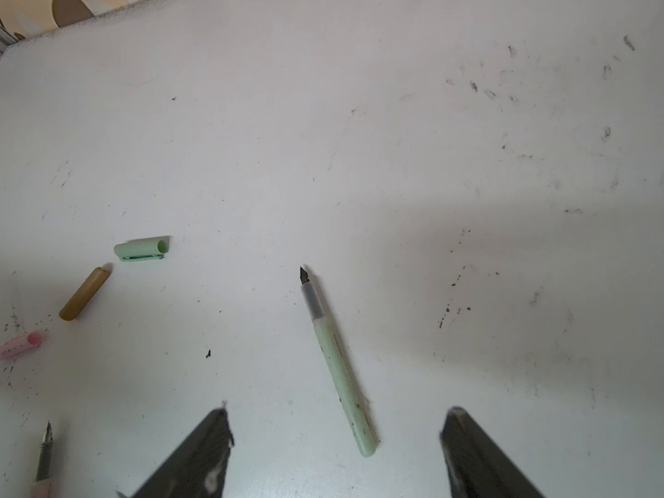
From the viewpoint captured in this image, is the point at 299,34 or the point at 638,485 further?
the point at 299,34

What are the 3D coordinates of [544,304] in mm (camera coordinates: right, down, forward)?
(126, 31, 183)

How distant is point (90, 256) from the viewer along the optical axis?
1.084 feet

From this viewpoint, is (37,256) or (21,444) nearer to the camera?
(21,444)

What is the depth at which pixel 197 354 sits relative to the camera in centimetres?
25.2

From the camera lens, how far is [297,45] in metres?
0.320

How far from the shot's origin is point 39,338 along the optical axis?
0.319 metres

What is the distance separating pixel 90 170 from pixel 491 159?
17.04 inches

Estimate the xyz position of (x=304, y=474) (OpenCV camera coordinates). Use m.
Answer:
(-0.017, 0.136, 0.200)

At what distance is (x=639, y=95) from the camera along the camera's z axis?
19.8 cm

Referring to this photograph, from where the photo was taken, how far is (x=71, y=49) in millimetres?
484

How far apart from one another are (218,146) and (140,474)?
0.271 metres

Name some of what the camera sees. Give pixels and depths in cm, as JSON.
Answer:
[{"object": "pale green pen", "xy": [337, 365], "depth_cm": 20.5}]

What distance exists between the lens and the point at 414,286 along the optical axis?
0.211 m

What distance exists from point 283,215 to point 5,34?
74.7 centimetres

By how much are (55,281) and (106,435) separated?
0.580ft

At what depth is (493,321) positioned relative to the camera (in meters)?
0.189
